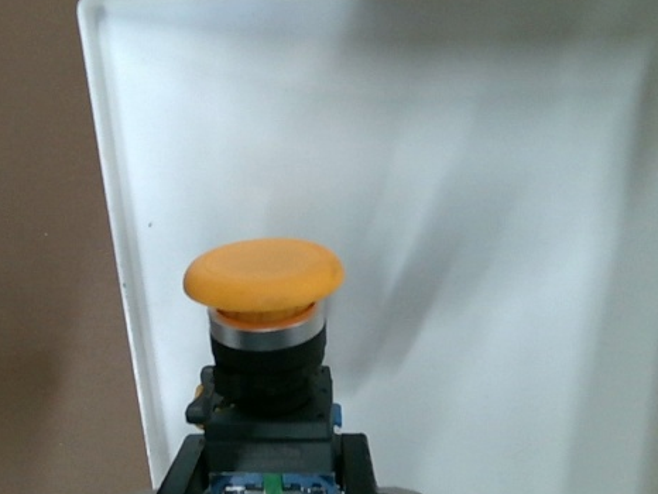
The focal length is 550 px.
required jaw opening for the yellow button = 4 centimetres
camera-to-yellow button distance = 13 centimetres
